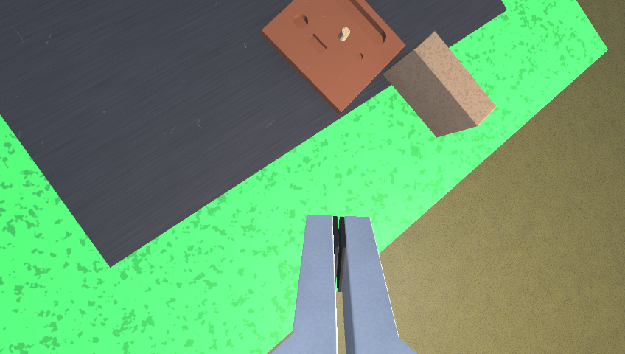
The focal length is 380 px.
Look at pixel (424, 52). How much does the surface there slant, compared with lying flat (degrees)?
roughly 1 degree
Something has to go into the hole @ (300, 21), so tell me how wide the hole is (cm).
roughly 1.6 cm
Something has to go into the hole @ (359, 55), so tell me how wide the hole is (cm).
roughly 0.8 cm
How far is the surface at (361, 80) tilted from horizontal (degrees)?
roughly 0 degrees
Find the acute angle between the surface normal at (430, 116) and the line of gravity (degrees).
roughly 90 degrees
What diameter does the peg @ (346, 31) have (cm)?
roughly 0.9 cm
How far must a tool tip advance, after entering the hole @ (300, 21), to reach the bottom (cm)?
roughly 0.8 cm
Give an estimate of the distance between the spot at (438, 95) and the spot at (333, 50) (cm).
roughly 12.1 cm
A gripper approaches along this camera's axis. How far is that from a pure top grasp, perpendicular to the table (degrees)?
roughly 13 degrees
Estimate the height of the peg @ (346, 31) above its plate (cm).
roughly 1.4 cm
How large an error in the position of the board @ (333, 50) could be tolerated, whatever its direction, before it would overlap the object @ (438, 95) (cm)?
roughly 0.5 cm
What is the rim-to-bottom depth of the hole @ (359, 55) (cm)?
roughly 0.4 cm
